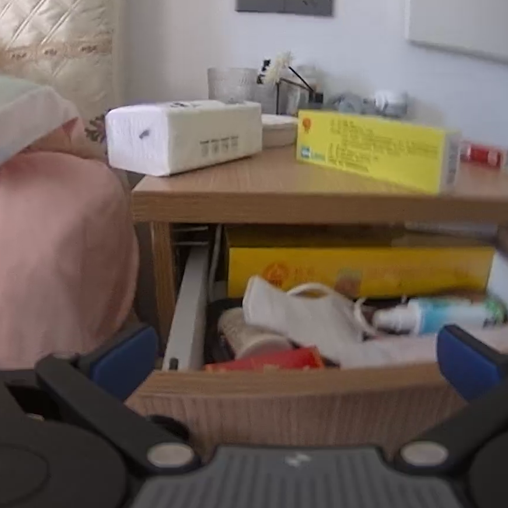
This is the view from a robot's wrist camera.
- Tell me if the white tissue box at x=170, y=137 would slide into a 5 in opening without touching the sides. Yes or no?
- yes
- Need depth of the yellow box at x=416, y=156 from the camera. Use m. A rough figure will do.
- 0.34 m from the camera.
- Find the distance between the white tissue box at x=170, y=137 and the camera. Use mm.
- Depth: 331 mm.
